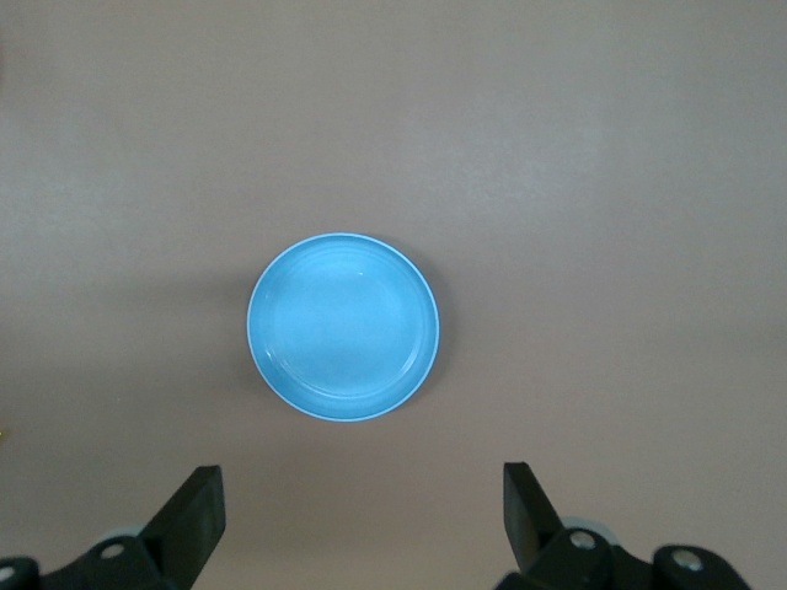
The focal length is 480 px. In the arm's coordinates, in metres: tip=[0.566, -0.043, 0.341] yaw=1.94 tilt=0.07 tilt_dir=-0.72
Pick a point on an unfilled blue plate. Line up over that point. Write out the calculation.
Unfilled blue plate: pixel (342, 325)
Spot straight below the gripper: (402, 306)
Offset right in the picture ~ -0.064 m
Offset up in the picture ~ -0.020 m
Picture right, in the arm's axes = (cos(yaw), sin(yaw)) = (cos(1.94), sin(1.94)) = (-0.361, 0.933)
Picture up, in the arm's axes = (-sin(yaw), cos(yaw)) = (-0.933, -0.361)
Move = offset right * picture right + offset up * picture up = -0.064 * (-0.361, 0.933) + (-0.020) * (-0.933, -0.361) = (0.042, -0.052) m
Goal = tip + move = (0.566, -0.043) + (0.042, -0.052) = (0.608, -0.095) m
Length of the move = sqrt(0.042**2 + (-0.052)**2) = 0.067 m
Lined up to begin with (within 0.02 m)? 0.067 >= 0.02, so no
